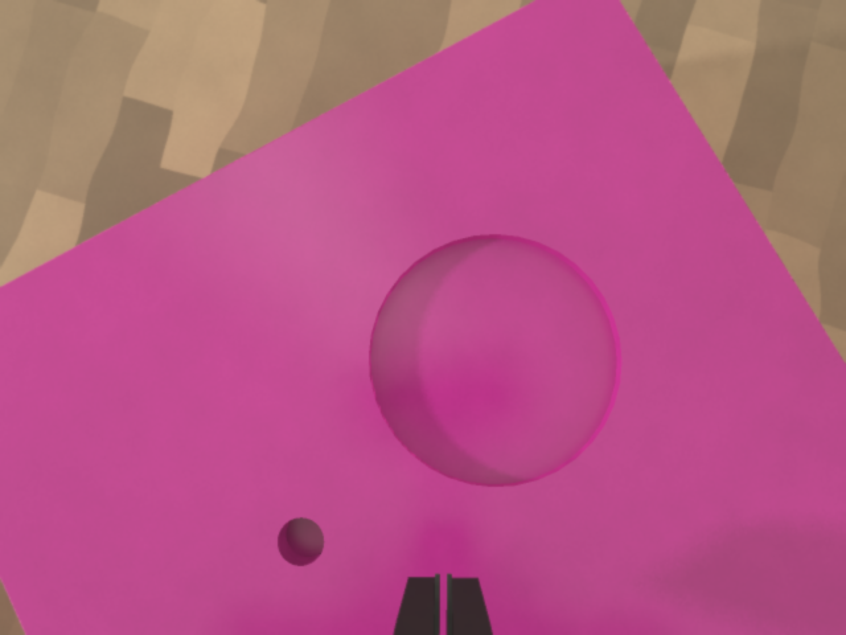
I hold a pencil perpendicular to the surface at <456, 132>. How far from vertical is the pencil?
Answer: 0 deg
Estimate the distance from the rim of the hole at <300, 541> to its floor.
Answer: 0.8 cm
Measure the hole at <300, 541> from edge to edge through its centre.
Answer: 0.9 cm
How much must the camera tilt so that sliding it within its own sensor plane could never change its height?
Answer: 7 deg
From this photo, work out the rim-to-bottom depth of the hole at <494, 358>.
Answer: 0.4 cm
